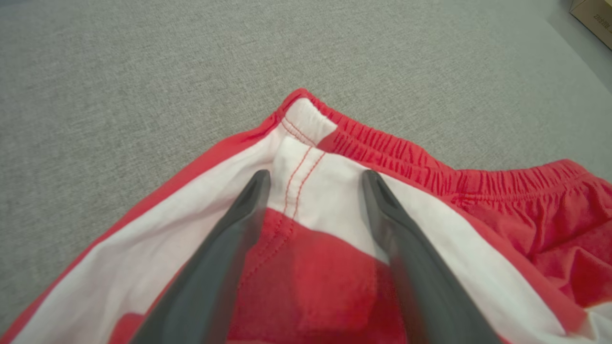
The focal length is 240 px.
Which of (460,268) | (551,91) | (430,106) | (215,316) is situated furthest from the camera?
(551,91)

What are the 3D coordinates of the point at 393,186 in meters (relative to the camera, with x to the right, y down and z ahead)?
(0.040, 0.010, 0.107)

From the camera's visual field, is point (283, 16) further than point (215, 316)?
Yes

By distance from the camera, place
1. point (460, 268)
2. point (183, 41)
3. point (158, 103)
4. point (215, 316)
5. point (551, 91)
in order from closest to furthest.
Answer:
point (215, 316) < point (460, 268) < point (158, 103) < point (183, 41) < point (551, 91)

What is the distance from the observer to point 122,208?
0.099m

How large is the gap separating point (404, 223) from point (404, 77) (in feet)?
0.442

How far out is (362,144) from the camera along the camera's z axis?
4.79 inches

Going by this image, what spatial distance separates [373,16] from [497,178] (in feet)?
0.517

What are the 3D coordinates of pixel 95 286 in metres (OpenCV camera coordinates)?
(-0.075, 0.044, 0.079)

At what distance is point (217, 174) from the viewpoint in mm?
99

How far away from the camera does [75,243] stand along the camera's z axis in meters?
0.090

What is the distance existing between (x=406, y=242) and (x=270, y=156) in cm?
7.0

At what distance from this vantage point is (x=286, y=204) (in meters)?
0.102

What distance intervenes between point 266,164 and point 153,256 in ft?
0.194

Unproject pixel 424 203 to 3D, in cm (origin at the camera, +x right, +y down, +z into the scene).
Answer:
(5.1, 1.7, 10.0)

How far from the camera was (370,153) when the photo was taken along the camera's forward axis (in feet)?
0.400

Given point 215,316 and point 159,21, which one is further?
point 159,21

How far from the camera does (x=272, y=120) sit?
12.3 cm

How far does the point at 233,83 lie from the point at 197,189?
0.072 meters

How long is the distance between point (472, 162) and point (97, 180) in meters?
0.214

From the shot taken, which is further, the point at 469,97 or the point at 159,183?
the point at 469,97

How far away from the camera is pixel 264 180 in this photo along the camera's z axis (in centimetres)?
9.6

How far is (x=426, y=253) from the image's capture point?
0.065 meters
